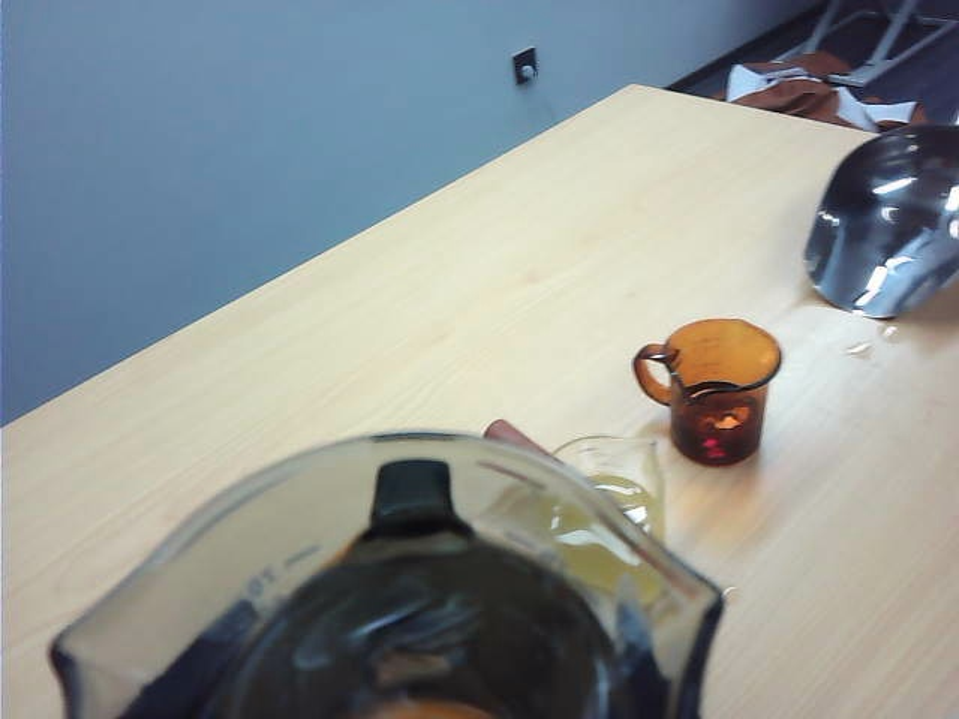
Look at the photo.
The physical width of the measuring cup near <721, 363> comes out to 61 mm.
